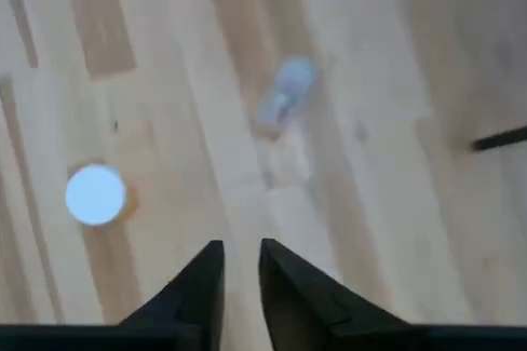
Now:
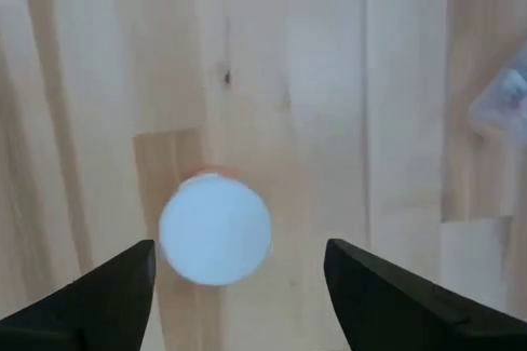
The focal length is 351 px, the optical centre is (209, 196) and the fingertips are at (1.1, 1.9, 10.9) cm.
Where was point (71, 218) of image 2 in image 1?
[33, 229]
